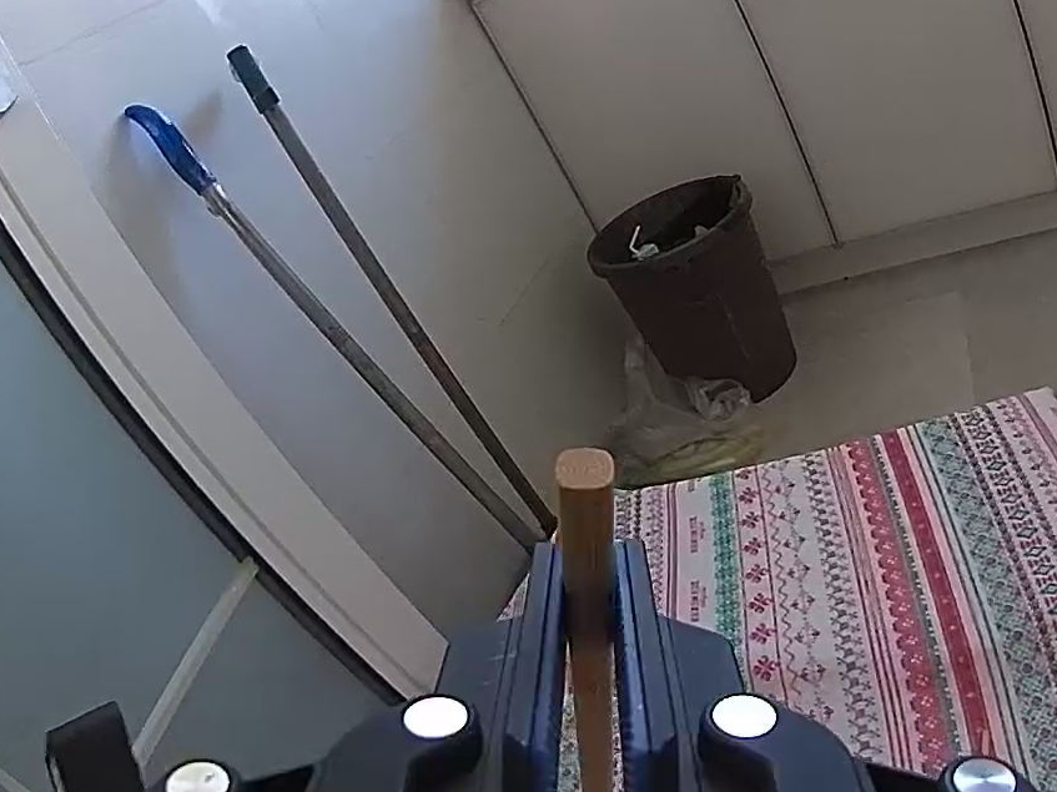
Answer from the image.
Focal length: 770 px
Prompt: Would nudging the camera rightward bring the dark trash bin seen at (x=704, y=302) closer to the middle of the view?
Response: yes

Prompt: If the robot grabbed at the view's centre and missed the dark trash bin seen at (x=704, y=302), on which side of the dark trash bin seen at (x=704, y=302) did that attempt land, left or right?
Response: left

